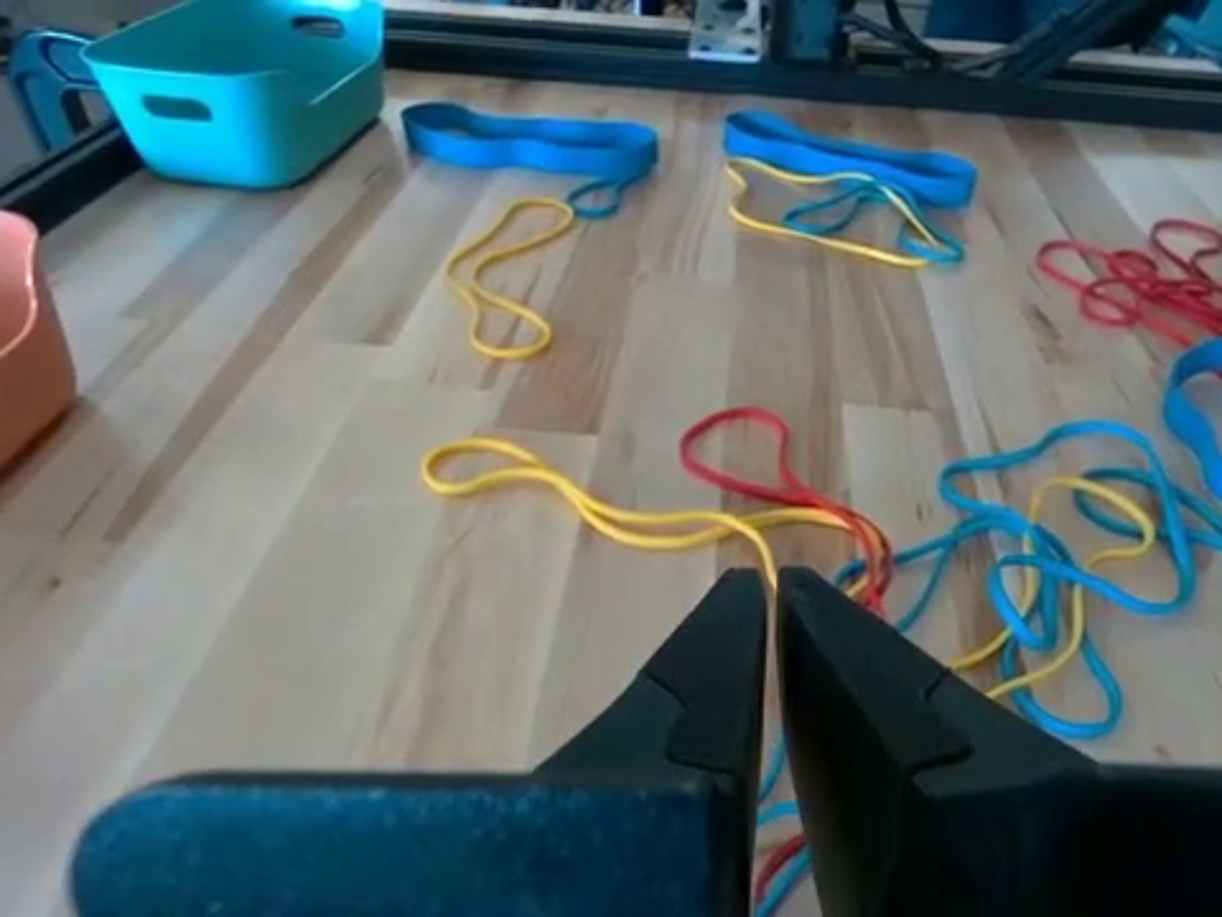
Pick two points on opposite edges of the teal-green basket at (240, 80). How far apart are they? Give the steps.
True span ≈ 13.9 cm
Edges: (103, 94), (380, 94)
Span in pixels = 380 - 103 = 277 px
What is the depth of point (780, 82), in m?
0.56
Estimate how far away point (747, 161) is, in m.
0.48
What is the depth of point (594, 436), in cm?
29.3
